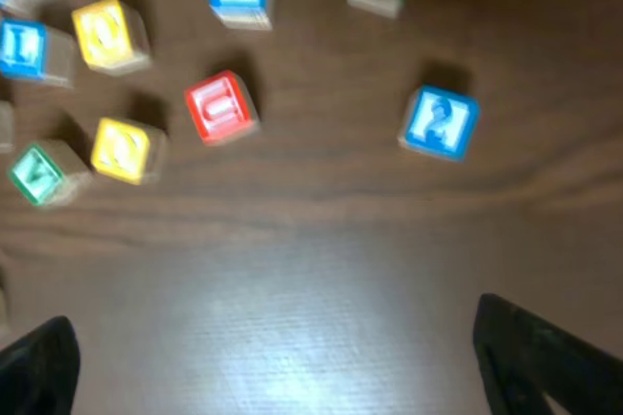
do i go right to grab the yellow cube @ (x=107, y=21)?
no

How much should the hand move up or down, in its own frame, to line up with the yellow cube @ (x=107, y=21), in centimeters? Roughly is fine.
6 cm up

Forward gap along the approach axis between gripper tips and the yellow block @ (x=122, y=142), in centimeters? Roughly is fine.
16 cm

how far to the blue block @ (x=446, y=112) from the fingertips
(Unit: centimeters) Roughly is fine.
17 cm

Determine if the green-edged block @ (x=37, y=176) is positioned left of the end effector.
yes

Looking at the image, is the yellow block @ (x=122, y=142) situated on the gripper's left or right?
left

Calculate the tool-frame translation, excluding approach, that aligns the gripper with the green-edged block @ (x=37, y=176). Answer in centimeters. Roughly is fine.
14 cm to the left, 3 cm down

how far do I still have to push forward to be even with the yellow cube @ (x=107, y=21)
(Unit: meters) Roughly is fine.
0.19 m

